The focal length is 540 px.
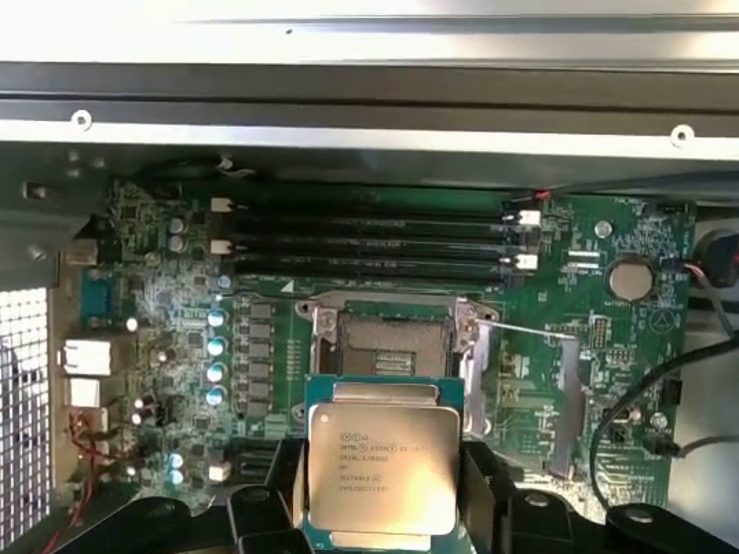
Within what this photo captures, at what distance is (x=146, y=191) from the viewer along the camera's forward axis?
0.926 feet

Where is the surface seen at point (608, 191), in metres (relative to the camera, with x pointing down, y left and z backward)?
(-0.042, -0.117, -0.273)

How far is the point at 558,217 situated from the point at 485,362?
0.081 m

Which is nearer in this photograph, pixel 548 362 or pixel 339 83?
pixel 339 83

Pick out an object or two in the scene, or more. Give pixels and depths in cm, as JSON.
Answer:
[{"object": "empty socket", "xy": [391, 326], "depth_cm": 27.6}, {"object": "cpu", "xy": [380, 479], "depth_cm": 13.9}]

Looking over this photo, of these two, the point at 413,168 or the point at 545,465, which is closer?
the point at 413,168

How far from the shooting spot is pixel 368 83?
4.93 inches

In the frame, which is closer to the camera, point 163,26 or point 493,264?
point 163,26

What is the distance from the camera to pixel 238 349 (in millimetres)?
284

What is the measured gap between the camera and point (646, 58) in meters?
0.124

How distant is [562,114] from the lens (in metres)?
0.125

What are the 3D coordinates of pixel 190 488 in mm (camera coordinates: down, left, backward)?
(117, 99, -289)

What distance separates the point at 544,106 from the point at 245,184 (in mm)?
187

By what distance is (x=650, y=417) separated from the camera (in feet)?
0.918

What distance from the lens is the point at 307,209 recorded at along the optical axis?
280 mm

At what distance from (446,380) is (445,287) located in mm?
133

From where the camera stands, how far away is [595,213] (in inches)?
10.90

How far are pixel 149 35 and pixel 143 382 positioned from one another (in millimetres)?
211
